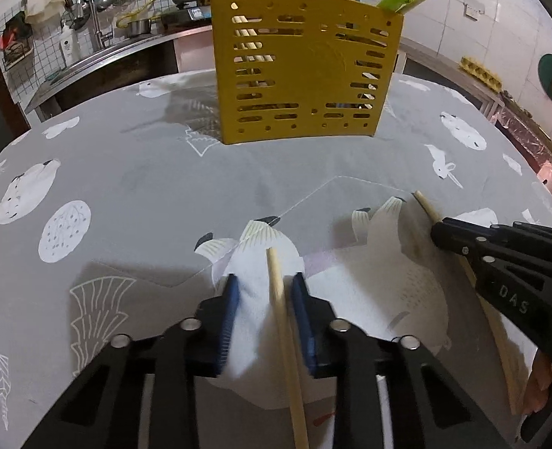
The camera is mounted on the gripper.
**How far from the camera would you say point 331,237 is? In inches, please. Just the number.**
5.7

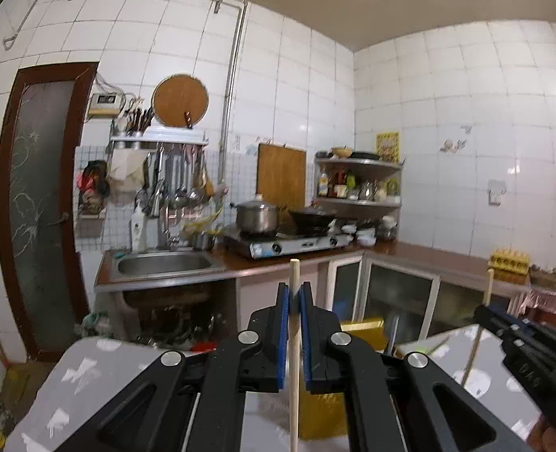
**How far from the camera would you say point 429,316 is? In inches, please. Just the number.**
46.5

